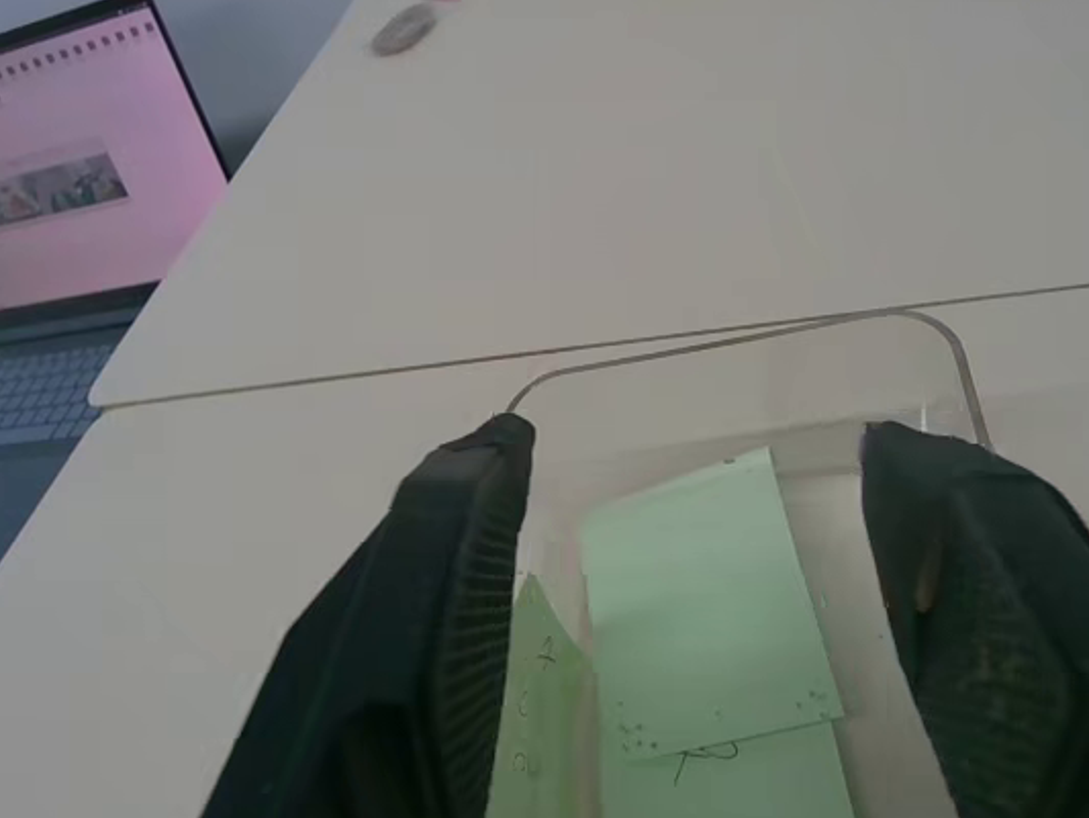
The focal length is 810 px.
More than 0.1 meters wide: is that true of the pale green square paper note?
no

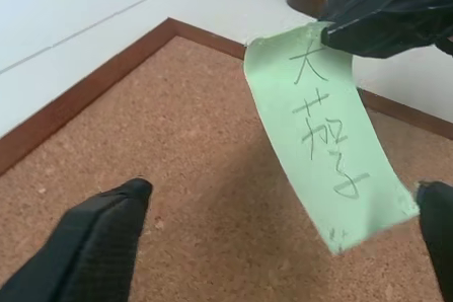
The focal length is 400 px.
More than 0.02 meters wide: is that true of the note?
yes

